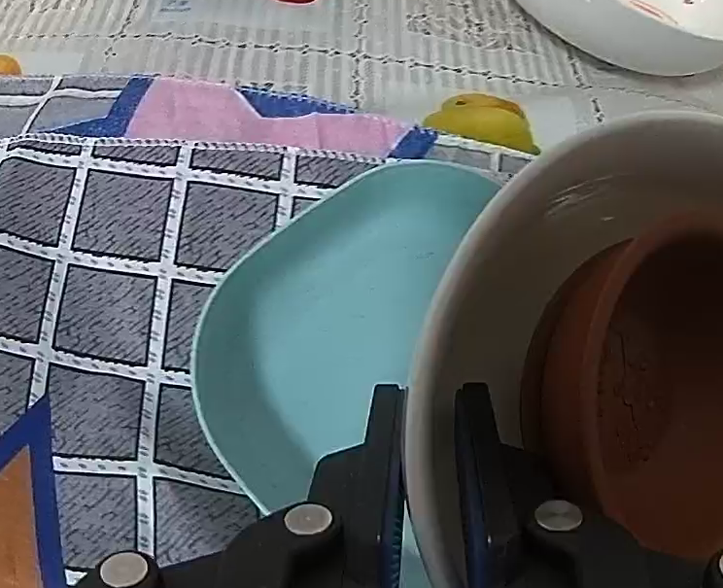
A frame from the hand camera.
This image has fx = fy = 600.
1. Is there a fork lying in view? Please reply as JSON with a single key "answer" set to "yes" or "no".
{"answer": "no"}
2. Estimate how far the white bowl at column 691, row 179 lies from point column 639, row 169 in the physical scene. Use centimeters.
1.6cm
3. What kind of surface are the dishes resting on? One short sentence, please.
They are on a surface covered with patterned cloths.
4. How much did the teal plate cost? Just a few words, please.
Can't tell from the photo.
5. Say which is more distant from the camera: the brown terracotta dish at column 671, row 393 or point column 11, row 504.
point column 11, row 504
